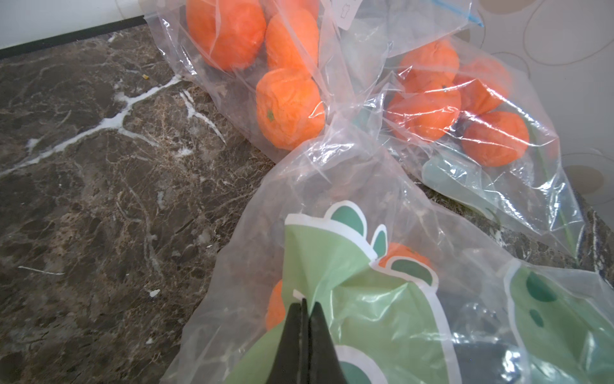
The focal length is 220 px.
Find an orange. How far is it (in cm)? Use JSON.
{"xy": [231, 45], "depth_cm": 19.2}
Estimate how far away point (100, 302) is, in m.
0.161
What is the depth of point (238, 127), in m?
0.227
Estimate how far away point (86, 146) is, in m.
0.189
